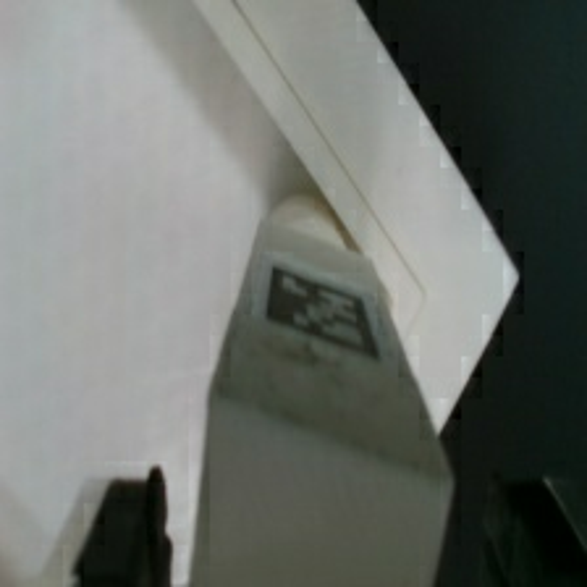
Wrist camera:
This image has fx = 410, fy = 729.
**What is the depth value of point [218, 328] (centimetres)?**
~15.1 cm

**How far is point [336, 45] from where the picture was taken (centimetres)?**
~11.2 cm

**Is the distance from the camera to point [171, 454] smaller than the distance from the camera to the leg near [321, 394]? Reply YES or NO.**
NO

